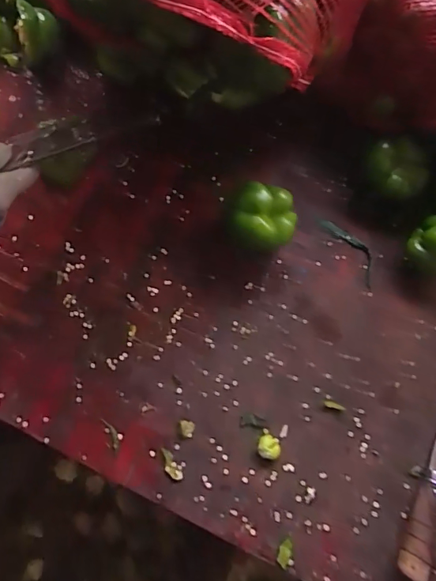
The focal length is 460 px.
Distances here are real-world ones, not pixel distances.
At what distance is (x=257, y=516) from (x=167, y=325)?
197mm

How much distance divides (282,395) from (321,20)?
36.4 centimetres

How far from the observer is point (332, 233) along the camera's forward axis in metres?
0.533

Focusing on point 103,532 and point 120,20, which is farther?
point 103,532

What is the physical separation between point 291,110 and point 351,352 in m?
0.287

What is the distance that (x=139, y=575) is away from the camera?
689 mm

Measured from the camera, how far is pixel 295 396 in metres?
0.502

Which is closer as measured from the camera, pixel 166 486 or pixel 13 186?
pixel 13 186

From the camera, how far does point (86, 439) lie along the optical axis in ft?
1.568

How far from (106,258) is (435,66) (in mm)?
398

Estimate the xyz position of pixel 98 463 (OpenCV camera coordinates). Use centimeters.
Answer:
(-12.0, 16.6, 47.7)

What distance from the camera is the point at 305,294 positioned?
520mm

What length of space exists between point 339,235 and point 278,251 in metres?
0.074

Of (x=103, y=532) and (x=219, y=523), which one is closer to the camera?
(x=219, y=523)

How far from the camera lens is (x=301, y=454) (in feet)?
1.617

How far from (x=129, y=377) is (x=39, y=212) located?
0.701ft

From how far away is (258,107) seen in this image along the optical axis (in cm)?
54.1

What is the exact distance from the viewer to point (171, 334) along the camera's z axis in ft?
1.649

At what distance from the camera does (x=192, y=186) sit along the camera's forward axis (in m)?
0.526

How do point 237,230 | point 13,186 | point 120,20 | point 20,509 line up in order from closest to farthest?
point 13,186, point 120,20, point 237,230, point 20,509

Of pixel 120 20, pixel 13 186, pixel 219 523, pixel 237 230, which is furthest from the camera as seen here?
pixel 237 230

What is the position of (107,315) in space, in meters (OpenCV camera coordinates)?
(-0.121, 0.025, 0.498)

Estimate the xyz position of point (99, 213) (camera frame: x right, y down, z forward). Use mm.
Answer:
(-139, -91, 516)
